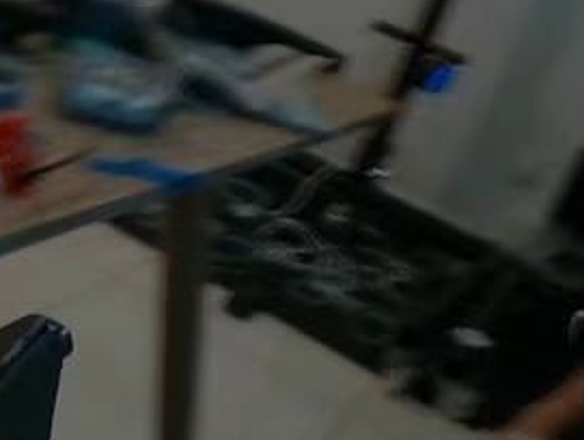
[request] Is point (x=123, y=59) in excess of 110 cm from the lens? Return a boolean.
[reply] False
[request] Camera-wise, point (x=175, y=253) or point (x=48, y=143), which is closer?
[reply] Point (x=48, y=143).
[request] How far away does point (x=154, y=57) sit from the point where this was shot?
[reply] About 62.9 cm.
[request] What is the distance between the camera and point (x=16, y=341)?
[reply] About 9.9 cm.
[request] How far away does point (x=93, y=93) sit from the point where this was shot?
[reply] About 54.0 cm.
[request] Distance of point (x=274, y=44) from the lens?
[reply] About 78.7 cm.
